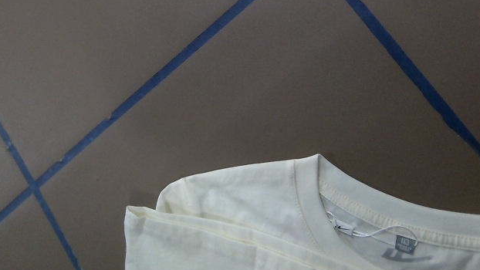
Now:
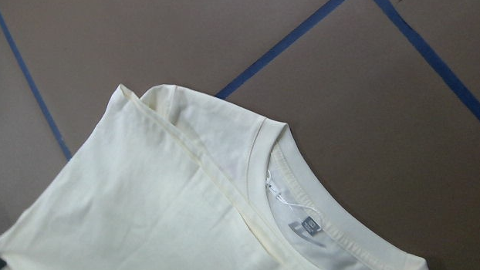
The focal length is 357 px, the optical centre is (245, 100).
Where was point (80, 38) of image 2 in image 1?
[14, 12]
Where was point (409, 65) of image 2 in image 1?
[354, 36]
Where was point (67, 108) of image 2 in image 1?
[3, 87]
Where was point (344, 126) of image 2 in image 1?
[290, 101]
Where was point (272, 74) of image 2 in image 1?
[217, 47]
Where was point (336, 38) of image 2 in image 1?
[282, 9]
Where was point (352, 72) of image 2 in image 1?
[298, 45]
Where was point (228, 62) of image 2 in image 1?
[171, 35]
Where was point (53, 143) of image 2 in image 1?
out of view
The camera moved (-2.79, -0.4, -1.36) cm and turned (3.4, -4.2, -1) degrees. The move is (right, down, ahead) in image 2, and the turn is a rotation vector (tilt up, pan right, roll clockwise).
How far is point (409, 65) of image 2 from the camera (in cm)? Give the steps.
In image 1: (354, 36)
Lens distortion: small
Without the rotation = (354, 36) rotated by (-3.4, 4.2, 1) degrees = (383, 58)
Disparity in x = 383 - 409 = -26 px
Pixels from centre = 383 - 245 = 138 px
Depth = (focal length * move right - pixels from centre * move ahead) / disparity = (357 * (-2.79) - 138 * (-1.36)) / (-26) = (-996.03 - (-187.68)) / (-26) = -808.35 / (-26) = 31.1 cm
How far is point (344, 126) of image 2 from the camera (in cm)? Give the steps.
In image 1: (290, 101)
Lens distortion: small
Without the rotation = (290, 101) rotated by (-3.4, 4.2, 1) degrees = (317, 123)
Disparity in x = 317 - 344 = -27 px
Pixels from centre = 317 - 245 = 72 px
Depth = (focal length * move right - pixels from centre * move ahead) / disparity = (357 * (-2.79) - 72 * (-1.36)) / (-27) = (-996.03 - (-97.92)) / (-27) = -898.11 / (-27) = 33.3 cm
